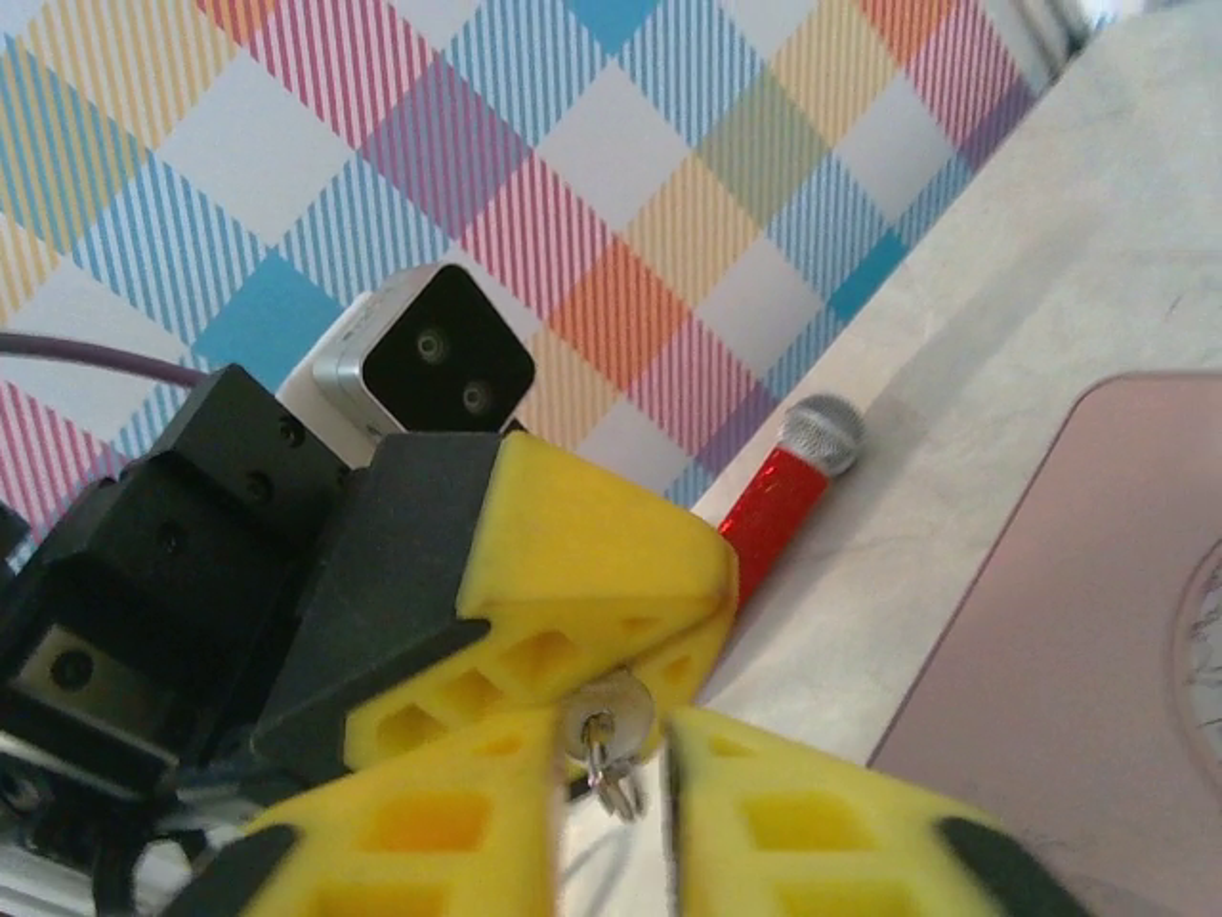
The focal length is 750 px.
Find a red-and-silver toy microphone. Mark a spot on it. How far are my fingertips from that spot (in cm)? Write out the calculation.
Where the fingertips would meet: at (614, 744), depth ~ 9.3 cm
Red-and-silver toy microphone: at (785, 488), depth ~ 44.0 cm
Ahead = object depth - fingertip depth = 44.0 - 9.3 = 34.7 cm
Right of the fingertips ~ 10.6 cm
Down from the fingertips ~ -1.9 cm
Straight-line distance = sqrt(ahead**2 + right**2 + down**2) = sqrt(34.7**2 + 10.6**2 + (-1.9)**2) = 36.3 cm
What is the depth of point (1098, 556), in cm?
21.9
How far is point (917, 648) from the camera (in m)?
0.347
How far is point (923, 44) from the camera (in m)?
0.605
